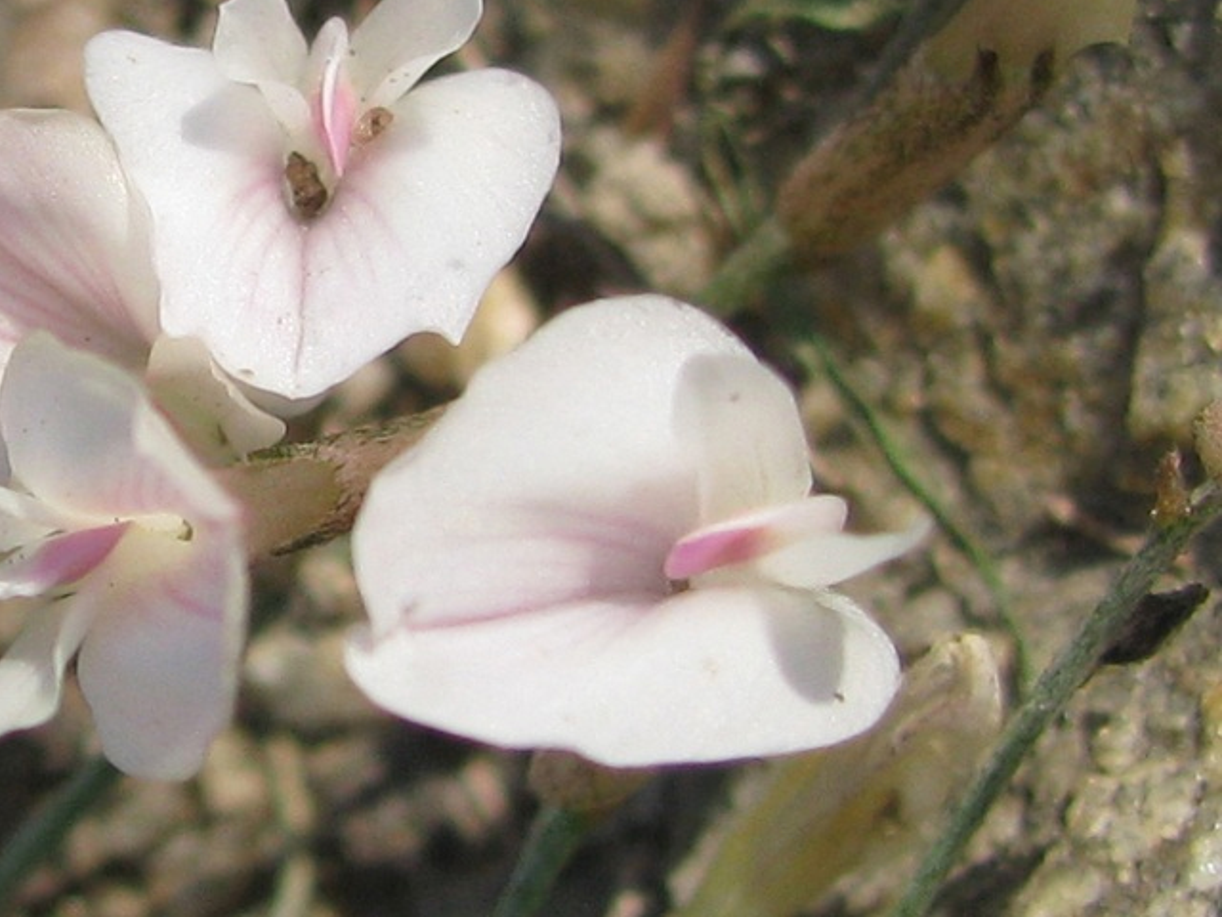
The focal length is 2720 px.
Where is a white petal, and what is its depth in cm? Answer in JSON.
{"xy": [646, 675], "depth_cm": 9.1}
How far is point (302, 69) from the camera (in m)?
0.106
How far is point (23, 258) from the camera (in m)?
0.103
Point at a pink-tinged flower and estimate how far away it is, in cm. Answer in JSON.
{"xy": [617, 554], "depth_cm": 9.5}
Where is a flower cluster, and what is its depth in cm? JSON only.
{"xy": [268, 306], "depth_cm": 9.9}
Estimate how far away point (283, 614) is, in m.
0.134
